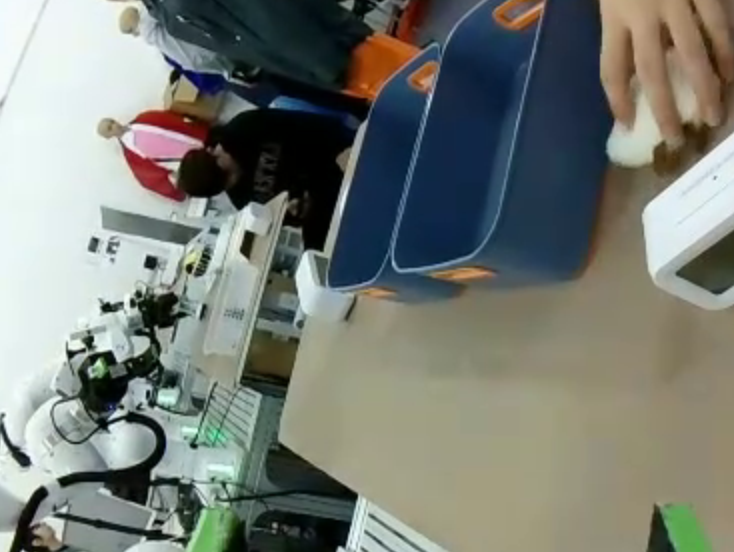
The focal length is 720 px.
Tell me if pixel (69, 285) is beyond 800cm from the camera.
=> No
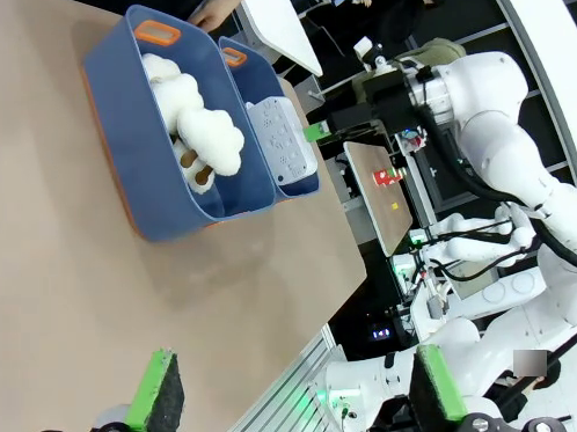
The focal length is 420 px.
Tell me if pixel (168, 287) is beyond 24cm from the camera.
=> Yes
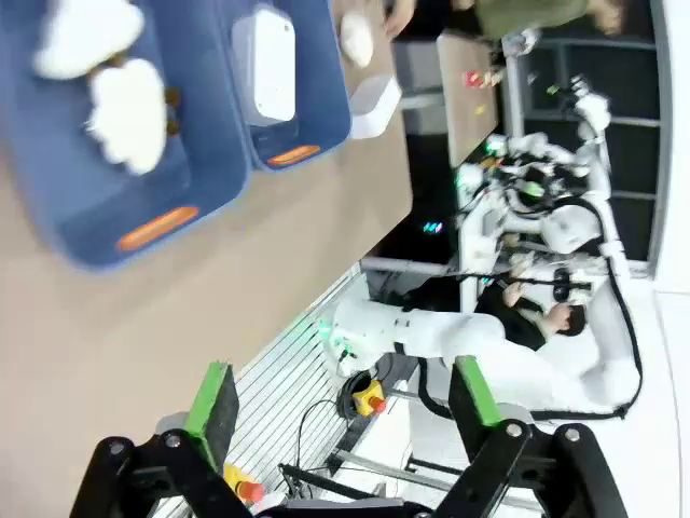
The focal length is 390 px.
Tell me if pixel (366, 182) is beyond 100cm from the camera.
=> No
